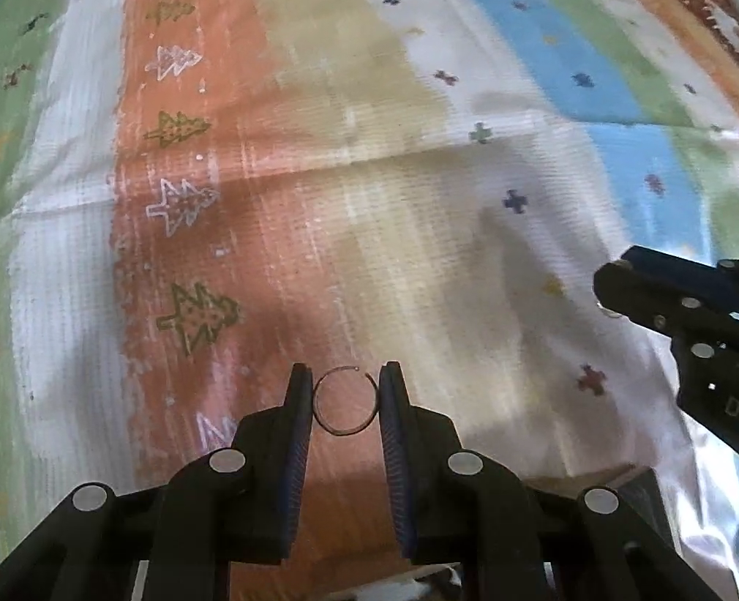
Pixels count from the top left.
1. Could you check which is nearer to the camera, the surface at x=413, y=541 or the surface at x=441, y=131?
The surface at x=413, y=541.
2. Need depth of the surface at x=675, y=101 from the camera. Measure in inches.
13.7 inches.
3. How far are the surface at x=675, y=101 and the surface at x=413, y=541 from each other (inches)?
18.9 inches.
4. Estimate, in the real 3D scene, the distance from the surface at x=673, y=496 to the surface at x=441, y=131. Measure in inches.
10.4 inches.
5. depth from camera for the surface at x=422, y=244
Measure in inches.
9.4 inches.
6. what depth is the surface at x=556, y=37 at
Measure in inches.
13.6 inches.
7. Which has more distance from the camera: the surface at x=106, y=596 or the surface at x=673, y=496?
The surface at x=673, y=496.
